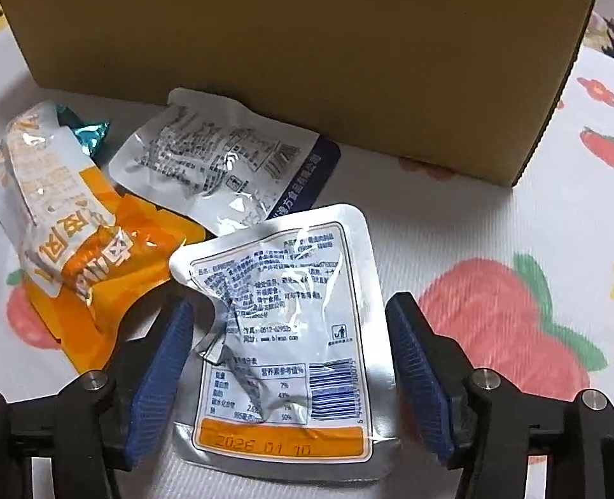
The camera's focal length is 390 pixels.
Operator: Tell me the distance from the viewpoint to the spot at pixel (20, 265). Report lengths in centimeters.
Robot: 13.6
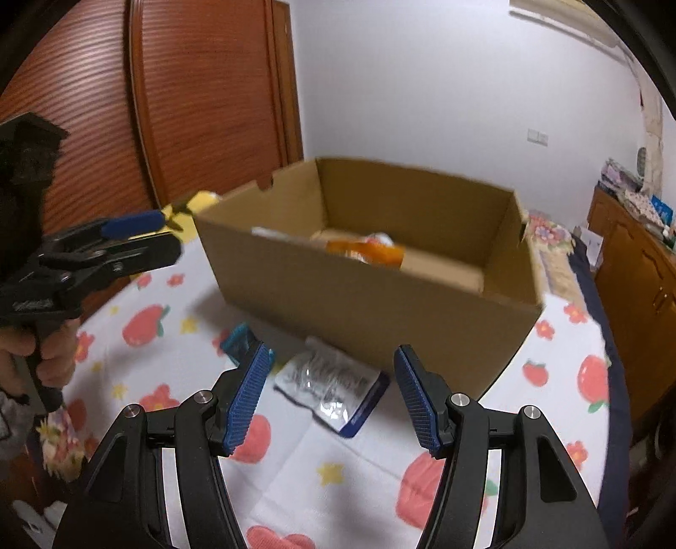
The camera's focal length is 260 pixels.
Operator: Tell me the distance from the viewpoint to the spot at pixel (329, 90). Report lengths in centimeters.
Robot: 171.2
